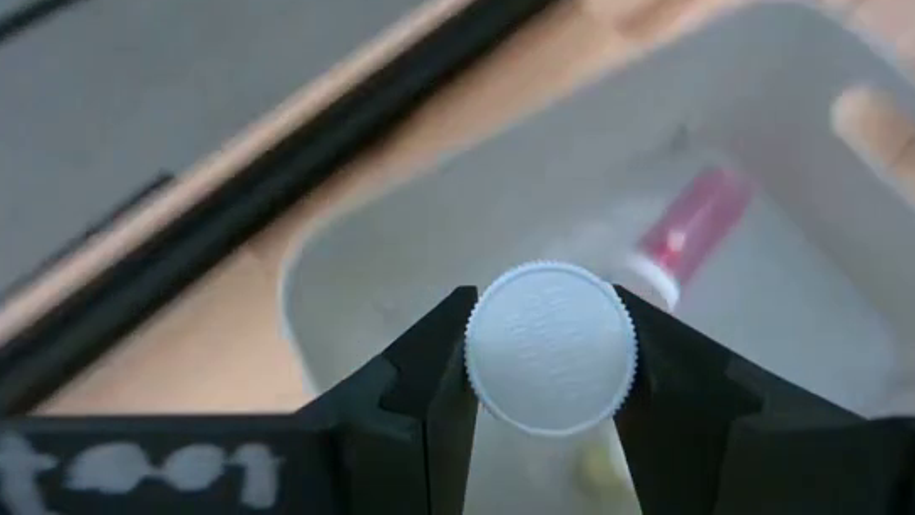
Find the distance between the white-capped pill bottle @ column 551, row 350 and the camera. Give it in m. approximately 0.081 m
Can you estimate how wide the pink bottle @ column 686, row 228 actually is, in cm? approximately 2.5 cm
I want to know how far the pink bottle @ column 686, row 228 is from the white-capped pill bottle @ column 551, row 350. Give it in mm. approximately 165 mm
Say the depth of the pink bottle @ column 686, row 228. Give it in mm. approximately 229 mm
